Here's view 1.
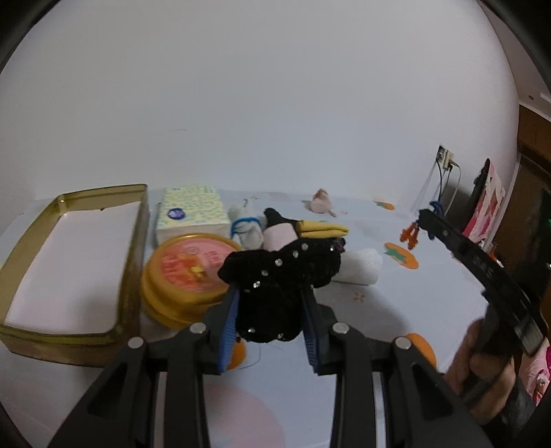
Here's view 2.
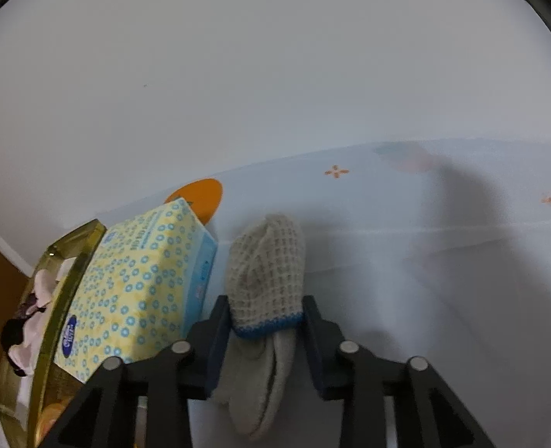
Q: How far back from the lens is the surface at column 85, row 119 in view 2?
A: 20.4 cm
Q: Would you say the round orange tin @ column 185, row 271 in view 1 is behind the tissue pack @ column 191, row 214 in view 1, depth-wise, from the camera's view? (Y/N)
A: N
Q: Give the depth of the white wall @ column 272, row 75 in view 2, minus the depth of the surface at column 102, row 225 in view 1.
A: -9.4 cm
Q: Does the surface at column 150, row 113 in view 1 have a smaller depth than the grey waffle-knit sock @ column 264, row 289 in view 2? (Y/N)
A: N
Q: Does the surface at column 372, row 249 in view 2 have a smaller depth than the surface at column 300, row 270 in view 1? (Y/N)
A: N
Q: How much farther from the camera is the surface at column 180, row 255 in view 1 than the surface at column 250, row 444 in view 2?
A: 10.9 cm
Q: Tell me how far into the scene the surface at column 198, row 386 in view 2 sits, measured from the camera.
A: 6.0 cm
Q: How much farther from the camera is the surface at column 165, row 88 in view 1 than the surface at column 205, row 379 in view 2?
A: 25.9 cm
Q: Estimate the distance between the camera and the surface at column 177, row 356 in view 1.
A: 6.1 cm
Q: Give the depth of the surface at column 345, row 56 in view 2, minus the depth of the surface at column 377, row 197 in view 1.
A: -52.6 cm
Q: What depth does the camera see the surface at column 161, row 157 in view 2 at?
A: 25.2 cm
